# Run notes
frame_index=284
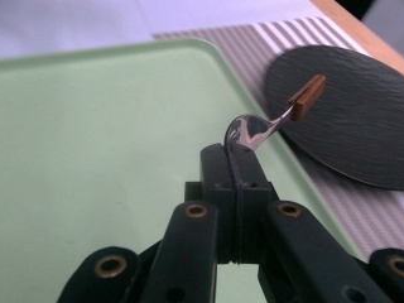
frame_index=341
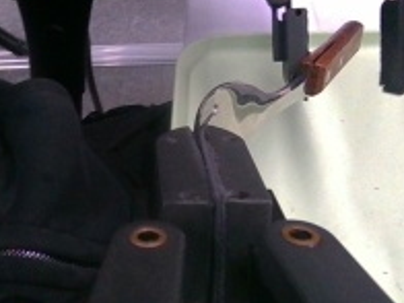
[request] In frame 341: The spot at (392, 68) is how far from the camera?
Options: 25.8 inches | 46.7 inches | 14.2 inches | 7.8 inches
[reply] 7.8 inches
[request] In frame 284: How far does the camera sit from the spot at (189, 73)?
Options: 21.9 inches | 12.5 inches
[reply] 12.5 inches
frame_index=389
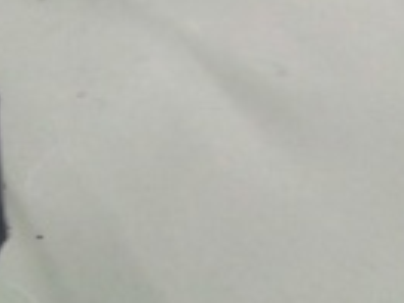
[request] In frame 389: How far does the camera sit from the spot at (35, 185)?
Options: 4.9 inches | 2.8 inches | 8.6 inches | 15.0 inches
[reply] 8.6 inches
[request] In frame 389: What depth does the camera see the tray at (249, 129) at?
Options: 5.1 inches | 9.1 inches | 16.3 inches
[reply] 9.1 inches
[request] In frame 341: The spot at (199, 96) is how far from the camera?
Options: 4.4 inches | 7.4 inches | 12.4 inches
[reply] 12.4 inches
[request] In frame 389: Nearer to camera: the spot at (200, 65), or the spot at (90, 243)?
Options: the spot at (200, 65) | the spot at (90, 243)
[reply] the spot at (90, 243)
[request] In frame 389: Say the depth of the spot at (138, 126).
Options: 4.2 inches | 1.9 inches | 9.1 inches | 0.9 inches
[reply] 9.1 inches
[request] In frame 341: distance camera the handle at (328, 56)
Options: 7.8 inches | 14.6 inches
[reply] 7.8 inches
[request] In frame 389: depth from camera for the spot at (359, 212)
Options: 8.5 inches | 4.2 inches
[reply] 8.5 inches
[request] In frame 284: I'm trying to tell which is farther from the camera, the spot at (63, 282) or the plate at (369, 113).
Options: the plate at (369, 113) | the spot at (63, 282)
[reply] the plate at (369, 113)
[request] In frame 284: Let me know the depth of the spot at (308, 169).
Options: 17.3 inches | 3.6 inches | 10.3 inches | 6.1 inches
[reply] 10.3 inches
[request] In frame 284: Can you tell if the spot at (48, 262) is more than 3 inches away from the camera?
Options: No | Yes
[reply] Yes
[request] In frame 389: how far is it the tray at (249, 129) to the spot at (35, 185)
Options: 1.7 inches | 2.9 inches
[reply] 2.9 inches
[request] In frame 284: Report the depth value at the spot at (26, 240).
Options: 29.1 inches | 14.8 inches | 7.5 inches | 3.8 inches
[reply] 7.5 inches
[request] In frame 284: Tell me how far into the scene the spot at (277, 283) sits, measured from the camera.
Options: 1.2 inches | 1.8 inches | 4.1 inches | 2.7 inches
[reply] 2.7 inches
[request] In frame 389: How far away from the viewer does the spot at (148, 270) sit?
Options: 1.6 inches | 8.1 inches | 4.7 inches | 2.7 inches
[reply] 8.1 inches
